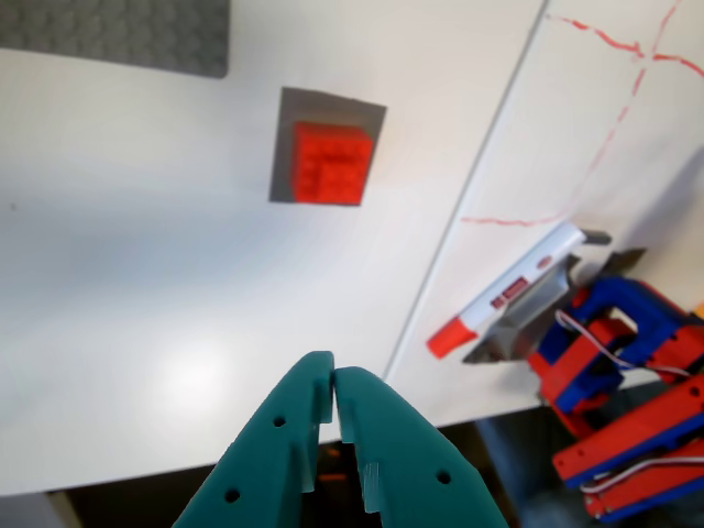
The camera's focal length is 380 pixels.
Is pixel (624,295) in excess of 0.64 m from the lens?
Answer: no
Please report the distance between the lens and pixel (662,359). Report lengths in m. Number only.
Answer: 0.25
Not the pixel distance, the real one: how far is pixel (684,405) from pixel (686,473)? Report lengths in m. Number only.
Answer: 0.04
